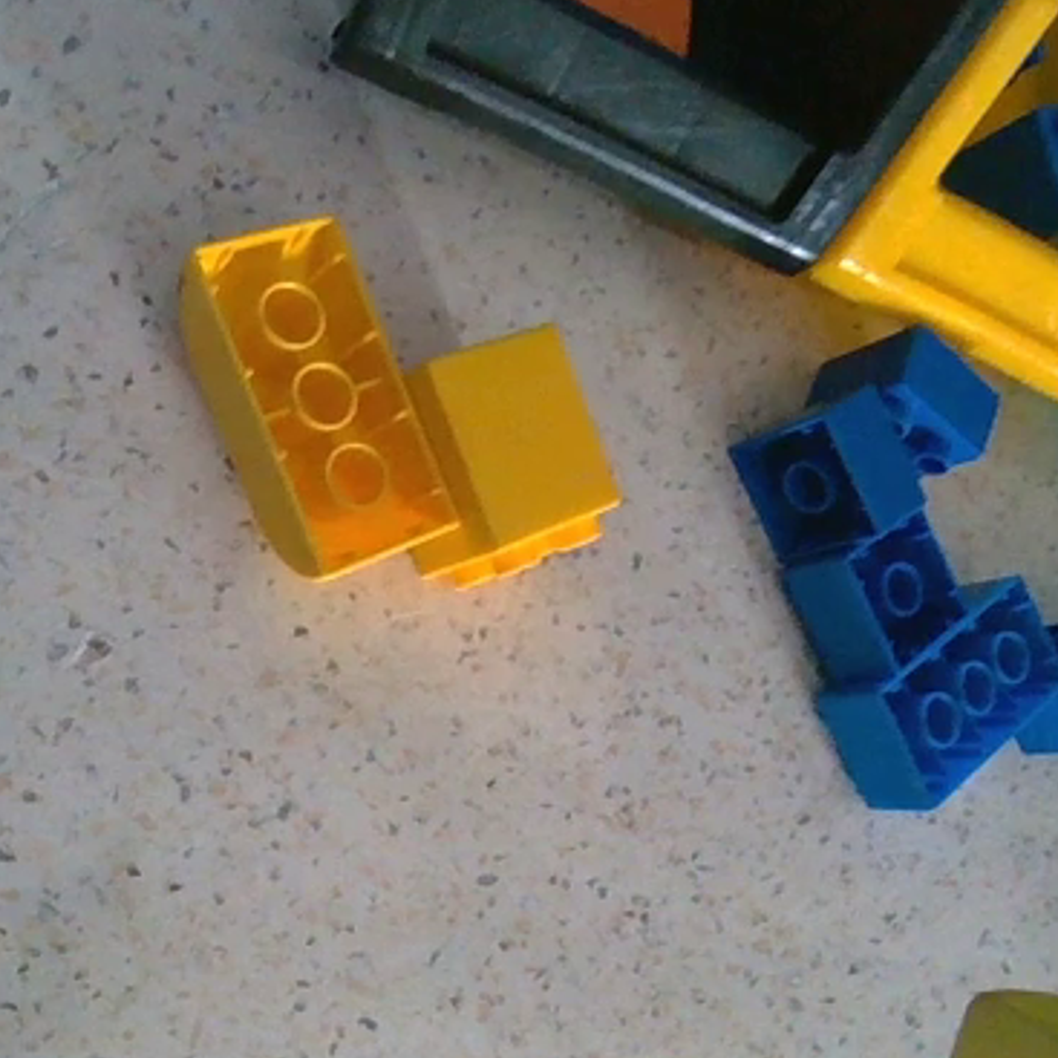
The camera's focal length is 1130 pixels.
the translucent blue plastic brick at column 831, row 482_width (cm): 3.6
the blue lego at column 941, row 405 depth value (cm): 26.7
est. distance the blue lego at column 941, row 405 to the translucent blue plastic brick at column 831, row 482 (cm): 3.6
